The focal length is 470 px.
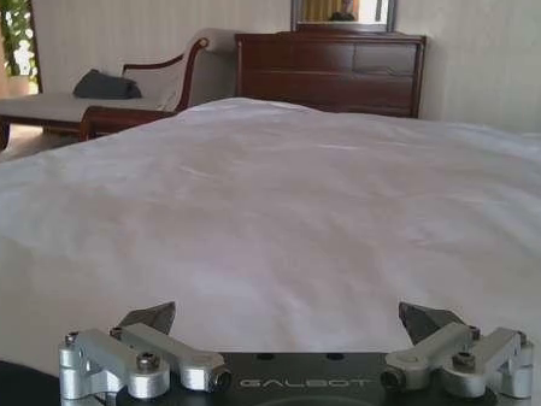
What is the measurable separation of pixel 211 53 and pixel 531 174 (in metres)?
2.460

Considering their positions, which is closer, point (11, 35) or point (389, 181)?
point (389, 181)

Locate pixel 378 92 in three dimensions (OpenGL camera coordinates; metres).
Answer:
(0.632, 0.645, -2.754)

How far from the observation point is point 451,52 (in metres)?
2.980

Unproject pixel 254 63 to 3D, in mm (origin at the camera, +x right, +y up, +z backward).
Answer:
(-97, 875, -2955)

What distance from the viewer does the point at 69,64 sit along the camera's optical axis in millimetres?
3950

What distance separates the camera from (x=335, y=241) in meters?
0.482

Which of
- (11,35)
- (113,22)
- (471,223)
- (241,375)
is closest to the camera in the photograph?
(241,375)

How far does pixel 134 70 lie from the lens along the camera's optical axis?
3.647 m

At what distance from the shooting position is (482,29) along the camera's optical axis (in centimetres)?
288.9

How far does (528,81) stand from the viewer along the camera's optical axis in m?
2.883

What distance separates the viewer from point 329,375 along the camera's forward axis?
0.129 meters

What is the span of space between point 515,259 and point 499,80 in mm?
2880

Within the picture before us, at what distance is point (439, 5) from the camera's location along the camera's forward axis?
2.930 meters

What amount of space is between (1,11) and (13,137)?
1.559 metres

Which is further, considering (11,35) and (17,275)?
(11,35)

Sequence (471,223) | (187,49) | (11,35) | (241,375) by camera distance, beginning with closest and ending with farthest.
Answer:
(241,375) < (471,223) < (187,49) < (11,35)

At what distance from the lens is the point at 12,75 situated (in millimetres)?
4712

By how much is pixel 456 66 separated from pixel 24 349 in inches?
123.92

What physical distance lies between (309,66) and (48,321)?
268.8 centimetres

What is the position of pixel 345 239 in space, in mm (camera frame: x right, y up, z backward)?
(77, -38, -489)

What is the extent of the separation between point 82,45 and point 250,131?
342.9cm

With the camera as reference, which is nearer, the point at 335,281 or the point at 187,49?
the point at 335,281
